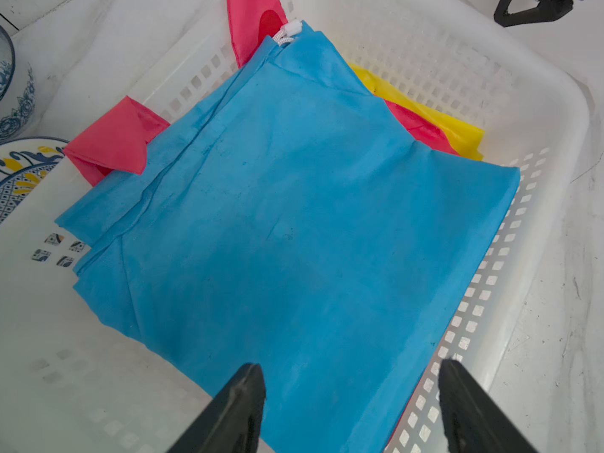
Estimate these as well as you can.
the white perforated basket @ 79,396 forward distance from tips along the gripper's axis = 3 cm
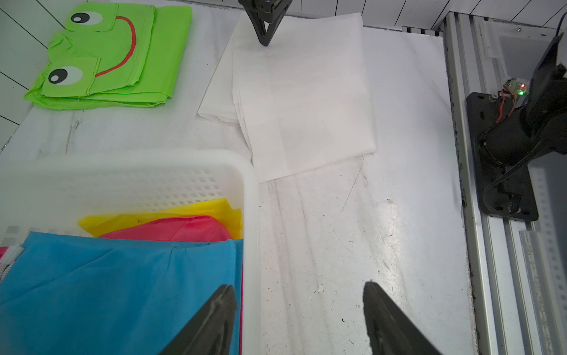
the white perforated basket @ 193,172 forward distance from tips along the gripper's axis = 12 cm
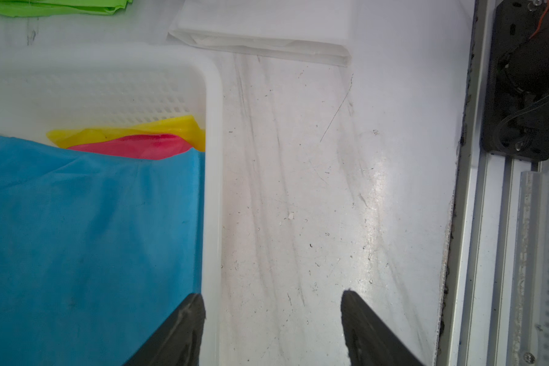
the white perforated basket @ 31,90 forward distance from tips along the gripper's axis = 15 cm
